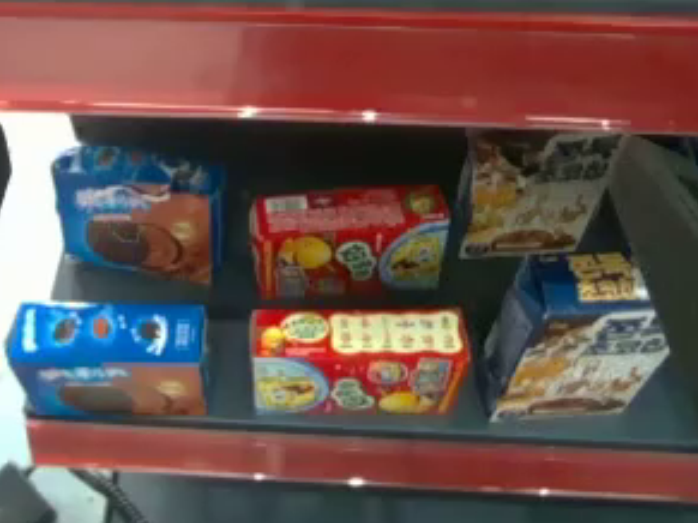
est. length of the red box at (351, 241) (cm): 15
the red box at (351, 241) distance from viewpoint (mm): 616
